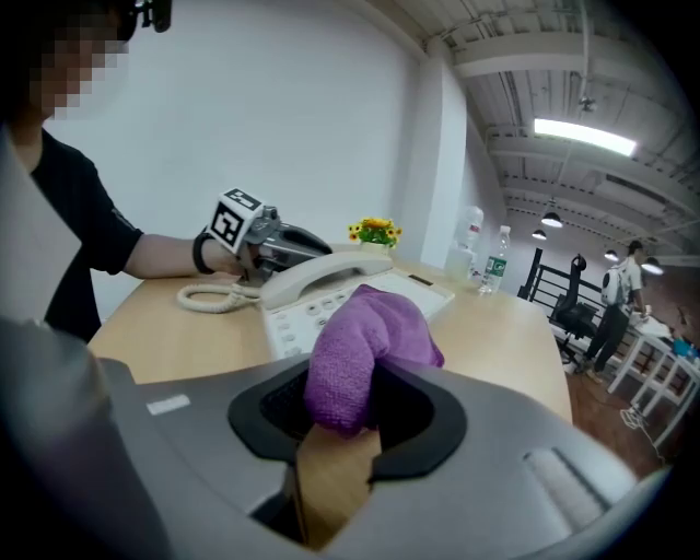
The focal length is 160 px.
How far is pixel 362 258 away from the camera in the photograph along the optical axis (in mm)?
229

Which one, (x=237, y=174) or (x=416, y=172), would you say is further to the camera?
(x=416, y=172)

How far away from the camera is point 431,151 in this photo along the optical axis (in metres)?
0.950

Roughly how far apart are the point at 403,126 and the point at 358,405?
1544 mm

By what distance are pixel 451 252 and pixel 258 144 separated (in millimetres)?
1825

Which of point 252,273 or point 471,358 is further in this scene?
point 252,273

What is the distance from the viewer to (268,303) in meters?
0.178

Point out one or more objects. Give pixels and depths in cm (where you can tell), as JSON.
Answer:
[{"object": "keypad", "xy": [289, 321], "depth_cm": 16.4}, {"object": "cloth", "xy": [362, 337]}]

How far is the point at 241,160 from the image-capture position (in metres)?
0.576

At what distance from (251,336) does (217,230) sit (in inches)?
6.44

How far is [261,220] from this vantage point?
235mm

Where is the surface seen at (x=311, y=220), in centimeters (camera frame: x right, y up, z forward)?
(-21.9, 31.2, 86.9)

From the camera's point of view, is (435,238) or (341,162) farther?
(435,238)

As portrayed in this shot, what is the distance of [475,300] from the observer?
1.294 feet

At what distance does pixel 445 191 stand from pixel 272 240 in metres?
1.336

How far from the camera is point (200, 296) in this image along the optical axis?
0.208m

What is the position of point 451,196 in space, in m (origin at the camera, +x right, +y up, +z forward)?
(0.811, 0.653, 1.141)

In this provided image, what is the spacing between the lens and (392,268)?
0.854ft
